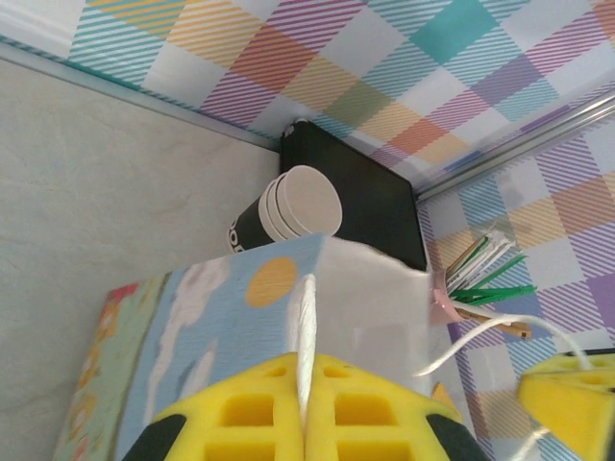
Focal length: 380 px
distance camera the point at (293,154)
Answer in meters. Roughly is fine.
About 0.59 meters.
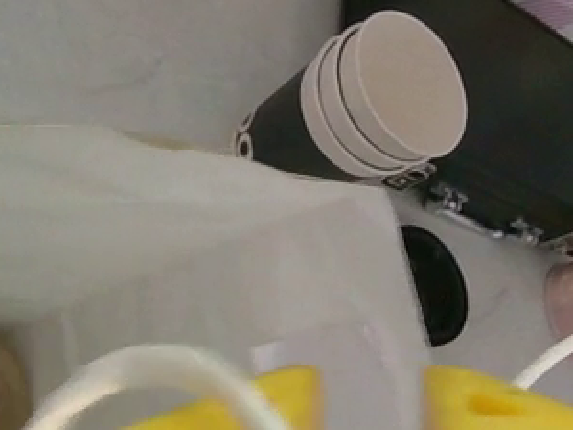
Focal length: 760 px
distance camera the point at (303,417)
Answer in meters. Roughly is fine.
About 0.08 meters.
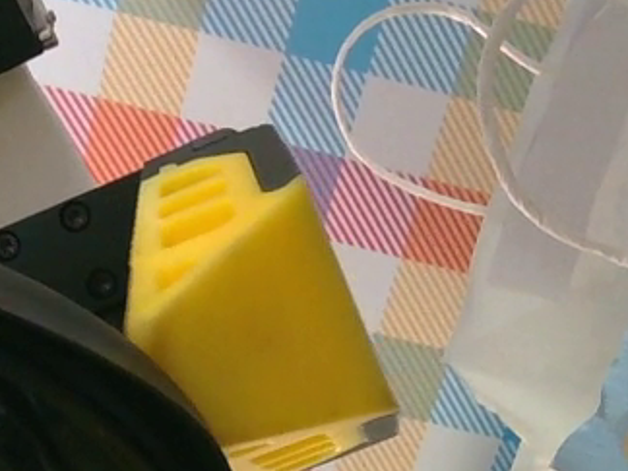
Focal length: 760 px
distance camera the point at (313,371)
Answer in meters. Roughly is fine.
About 0.09 meters.
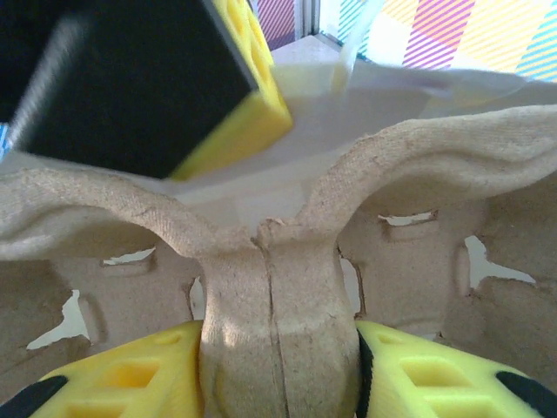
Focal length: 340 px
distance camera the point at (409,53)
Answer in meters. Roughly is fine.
About 0.57 meters.
